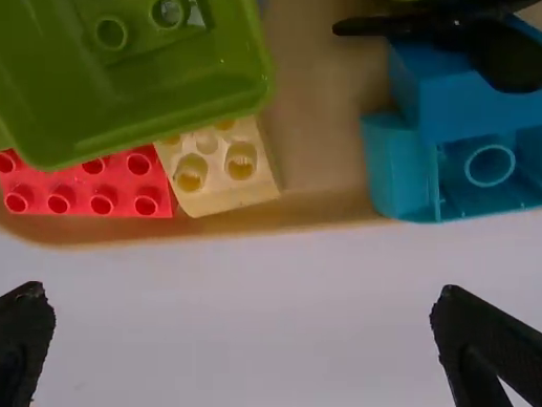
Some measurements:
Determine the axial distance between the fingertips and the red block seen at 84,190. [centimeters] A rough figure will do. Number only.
6

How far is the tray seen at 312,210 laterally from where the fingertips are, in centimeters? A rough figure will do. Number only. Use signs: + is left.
-3

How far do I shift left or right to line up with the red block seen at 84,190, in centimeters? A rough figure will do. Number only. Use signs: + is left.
+6

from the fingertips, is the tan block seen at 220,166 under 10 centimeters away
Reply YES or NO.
YES

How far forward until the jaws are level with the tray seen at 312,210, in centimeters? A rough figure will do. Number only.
5

